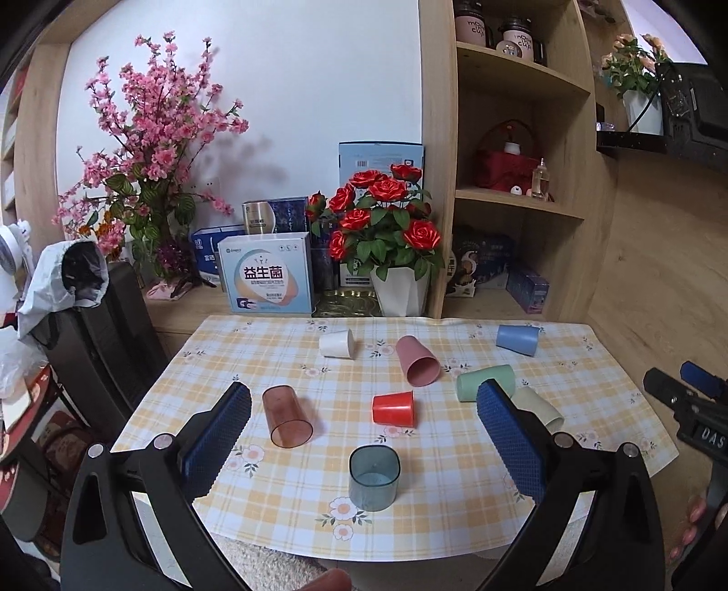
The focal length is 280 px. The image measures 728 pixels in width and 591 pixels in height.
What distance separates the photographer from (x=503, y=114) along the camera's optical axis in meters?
0.735

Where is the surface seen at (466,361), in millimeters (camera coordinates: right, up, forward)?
(240, -136, 604)

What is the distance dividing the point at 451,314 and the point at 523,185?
47.3 cm

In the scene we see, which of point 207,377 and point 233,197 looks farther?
point 233,197

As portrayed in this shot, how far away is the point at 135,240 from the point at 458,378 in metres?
1.248

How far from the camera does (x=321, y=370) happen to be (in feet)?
1.914

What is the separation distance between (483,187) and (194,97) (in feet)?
3.694

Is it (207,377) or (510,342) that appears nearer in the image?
(207,377)

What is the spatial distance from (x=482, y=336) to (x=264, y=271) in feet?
2.081

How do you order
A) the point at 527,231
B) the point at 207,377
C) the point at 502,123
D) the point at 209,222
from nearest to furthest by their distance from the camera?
the point at 207,377, the point at 502,123, the point at 527,231, the point at 209,222

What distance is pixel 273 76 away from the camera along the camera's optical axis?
0.730 m

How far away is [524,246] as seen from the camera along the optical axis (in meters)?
0.934

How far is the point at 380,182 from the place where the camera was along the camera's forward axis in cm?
54.9

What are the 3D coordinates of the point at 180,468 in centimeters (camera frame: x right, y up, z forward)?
(-5.5, -5.0, 6.0)

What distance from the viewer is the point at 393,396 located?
0.447 m

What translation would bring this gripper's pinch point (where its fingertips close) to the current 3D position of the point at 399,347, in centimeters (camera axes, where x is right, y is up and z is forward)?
(8.1, -6.1, 45.8)

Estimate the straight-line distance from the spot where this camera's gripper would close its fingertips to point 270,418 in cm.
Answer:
33.3

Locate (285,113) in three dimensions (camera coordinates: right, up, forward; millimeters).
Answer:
(-270, 671, 806)

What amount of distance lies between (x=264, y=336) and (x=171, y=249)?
0.631m

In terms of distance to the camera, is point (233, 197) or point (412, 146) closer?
point (412, 146)

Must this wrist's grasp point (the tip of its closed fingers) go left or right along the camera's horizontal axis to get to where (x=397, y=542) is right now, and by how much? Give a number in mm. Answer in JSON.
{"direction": "right", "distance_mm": 47}

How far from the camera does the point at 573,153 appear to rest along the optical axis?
56.0 centimetres

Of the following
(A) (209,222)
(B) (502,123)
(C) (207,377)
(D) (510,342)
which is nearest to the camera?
(C) (207,377)

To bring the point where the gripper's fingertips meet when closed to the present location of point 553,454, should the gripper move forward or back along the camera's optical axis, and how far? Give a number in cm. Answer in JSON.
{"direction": "back", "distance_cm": 6.8}

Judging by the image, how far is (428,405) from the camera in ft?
1.617

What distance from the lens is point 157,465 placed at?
2.13 inches

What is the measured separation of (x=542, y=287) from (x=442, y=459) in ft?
2.239
